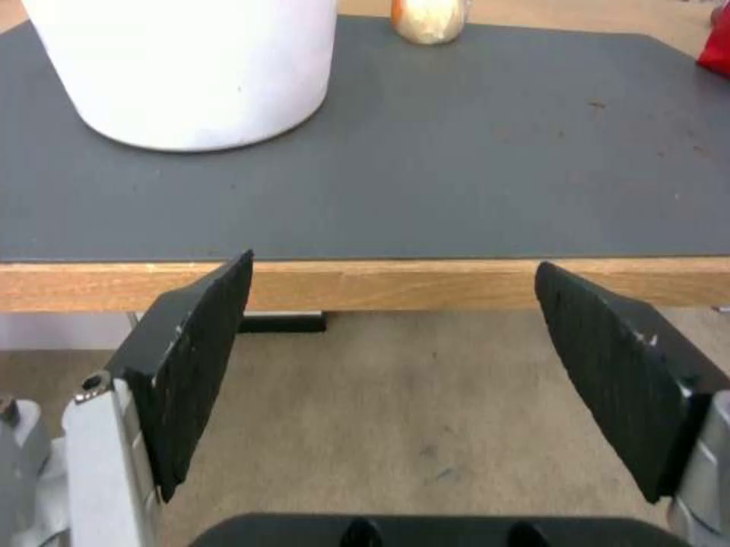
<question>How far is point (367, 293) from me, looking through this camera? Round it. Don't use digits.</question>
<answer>twenty centimetres</answer>
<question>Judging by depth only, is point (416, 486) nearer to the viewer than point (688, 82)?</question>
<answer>no</answer>
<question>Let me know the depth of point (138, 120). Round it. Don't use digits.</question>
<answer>twenty-two centimetres</answer>
